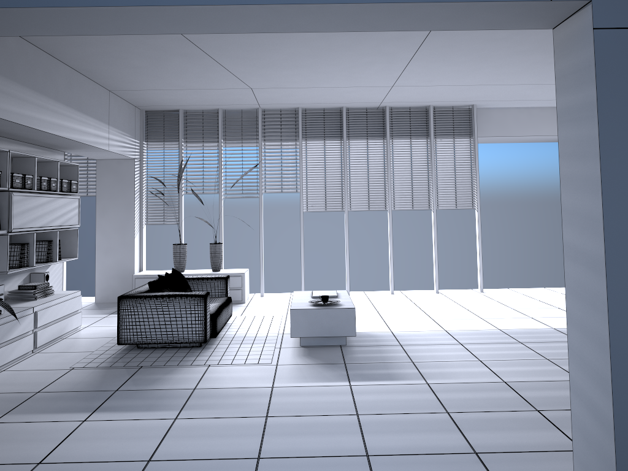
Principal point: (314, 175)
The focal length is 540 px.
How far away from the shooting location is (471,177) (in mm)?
8949

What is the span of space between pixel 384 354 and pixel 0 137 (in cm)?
462

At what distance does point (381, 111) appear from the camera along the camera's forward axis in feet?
29.4

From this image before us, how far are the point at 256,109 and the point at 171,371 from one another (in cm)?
513

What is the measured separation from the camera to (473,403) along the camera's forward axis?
3.77 meters

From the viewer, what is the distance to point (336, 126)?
8.95 meters

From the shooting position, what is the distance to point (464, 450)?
9.98ft

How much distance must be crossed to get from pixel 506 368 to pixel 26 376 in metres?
4.08

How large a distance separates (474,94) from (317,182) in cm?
280

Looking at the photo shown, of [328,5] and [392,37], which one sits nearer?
[328,5]

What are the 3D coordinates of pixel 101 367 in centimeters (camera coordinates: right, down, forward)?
(-189, 171, 482)

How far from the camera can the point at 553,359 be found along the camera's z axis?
15.8ft

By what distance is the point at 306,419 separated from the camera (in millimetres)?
3527

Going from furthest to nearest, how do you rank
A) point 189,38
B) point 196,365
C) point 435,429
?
point 189,38 > point 196,365 > point 435,429

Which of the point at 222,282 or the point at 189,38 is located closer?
the point at 189,38

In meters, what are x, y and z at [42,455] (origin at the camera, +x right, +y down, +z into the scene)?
(-1.55, 1.59, 3.07)

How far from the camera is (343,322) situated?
17.6ft

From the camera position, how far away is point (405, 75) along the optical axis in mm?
6889

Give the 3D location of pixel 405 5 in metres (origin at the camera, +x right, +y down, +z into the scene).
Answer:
(0.39, -0.72, 2.29)

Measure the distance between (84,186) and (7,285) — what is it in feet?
10.4

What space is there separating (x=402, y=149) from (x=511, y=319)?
3.34m

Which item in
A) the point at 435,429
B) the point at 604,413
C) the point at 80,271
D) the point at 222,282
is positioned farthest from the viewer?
the point at 80,271

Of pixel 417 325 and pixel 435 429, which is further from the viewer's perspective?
pixel 417 325
